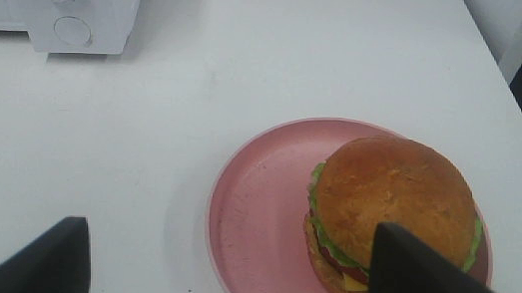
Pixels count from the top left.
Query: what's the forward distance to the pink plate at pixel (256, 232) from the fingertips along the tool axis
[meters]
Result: 0.232 m
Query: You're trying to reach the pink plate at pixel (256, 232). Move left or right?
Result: right
